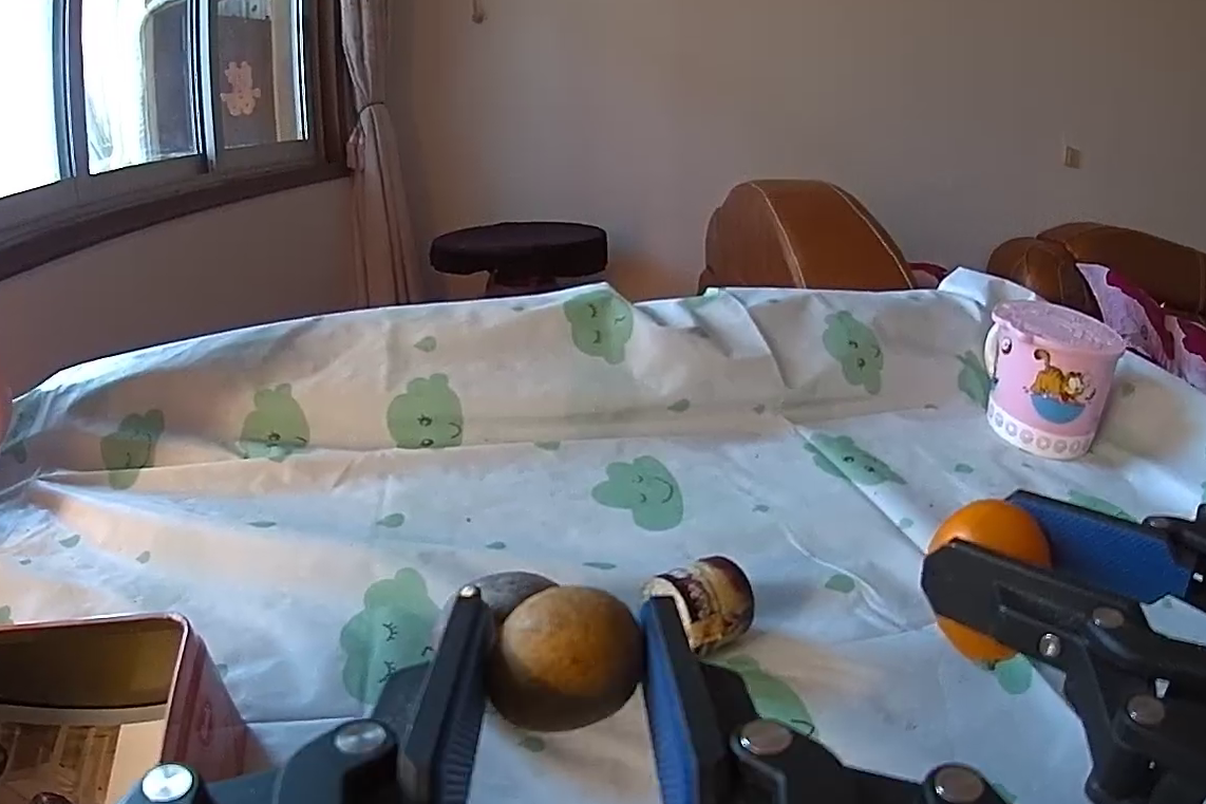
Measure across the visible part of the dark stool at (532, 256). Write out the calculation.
Real span ≈ 58.0 cm
Edge pixels: (430, 260), (607, 254)
Apparent span = √((607 - 430)² + (260 - 254)²) = 177 px
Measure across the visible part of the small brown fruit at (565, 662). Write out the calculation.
Real span ≈ 2.5 cm
Edge pixels: (565, 586), (565, 729)
Apparent span = 729 - 586 = 143 px
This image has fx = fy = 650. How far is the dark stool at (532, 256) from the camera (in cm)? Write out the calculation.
Distance from the camera = focal length · real span / apparent span = 650 · 58.0 / 177 = 213.0 cm
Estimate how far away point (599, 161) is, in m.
2.295
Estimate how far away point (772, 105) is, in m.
2.095
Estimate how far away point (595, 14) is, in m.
2.030
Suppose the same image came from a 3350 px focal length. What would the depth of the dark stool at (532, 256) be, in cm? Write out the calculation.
Distance from the camera = focal length · real span / apparent span = 3350 · 58.0 / 177 = 1097.7 cm
